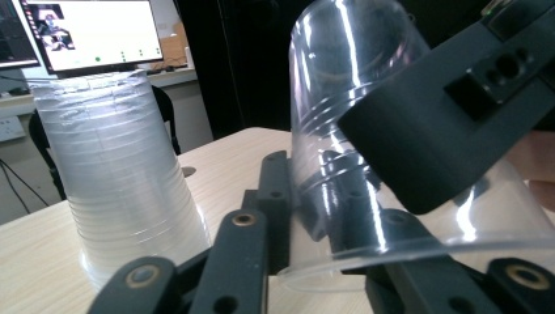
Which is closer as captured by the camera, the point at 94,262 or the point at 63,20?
the point at 94,262

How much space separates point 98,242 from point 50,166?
1.126m

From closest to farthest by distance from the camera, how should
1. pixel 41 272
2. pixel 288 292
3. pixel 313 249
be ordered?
pixel 313 249
pixel 288 292
pixel 41 272

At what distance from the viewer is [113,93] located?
0.423 ft

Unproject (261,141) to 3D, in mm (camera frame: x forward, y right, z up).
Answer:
(591, -34, 32)

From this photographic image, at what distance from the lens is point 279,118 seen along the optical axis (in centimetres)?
136.3

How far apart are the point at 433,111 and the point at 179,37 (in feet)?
7.391

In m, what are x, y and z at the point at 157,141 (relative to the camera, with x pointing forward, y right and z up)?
(0.149, -0.063, 0.008)

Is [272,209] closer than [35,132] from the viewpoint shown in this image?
Yes

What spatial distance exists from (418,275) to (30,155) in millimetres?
1666

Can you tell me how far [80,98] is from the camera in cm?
12.3

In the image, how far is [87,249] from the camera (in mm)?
147

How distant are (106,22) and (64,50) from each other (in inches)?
9.95

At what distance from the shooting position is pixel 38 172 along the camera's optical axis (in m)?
1.295

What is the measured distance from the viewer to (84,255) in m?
0.151

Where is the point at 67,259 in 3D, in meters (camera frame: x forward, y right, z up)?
(0.306, -0.229, -0.111)

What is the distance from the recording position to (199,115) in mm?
2006

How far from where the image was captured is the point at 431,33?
0.140m

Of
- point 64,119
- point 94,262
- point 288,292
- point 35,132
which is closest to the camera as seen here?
point 64,119

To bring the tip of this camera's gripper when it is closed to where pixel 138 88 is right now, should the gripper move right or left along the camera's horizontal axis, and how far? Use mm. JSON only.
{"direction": "left", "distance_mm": 78}

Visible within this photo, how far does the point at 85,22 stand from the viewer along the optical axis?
144.6cm

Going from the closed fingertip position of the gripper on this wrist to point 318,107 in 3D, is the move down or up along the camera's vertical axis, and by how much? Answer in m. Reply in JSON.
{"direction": "up", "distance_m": 0.029}

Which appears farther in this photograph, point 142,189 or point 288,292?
point 288,292

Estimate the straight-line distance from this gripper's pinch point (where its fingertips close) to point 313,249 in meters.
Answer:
0.036

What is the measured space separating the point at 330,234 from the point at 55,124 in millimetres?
127

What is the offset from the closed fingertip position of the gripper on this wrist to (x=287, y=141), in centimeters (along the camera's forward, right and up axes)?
(46.0, 1.0, 3.8)

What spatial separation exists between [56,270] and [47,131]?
9.51 inches
